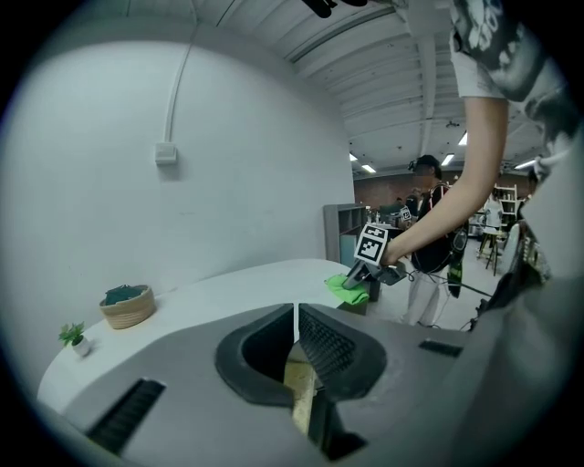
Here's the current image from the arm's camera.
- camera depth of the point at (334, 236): 118.3cm
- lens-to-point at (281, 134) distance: 85.2cm
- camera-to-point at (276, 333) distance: 7.9cm
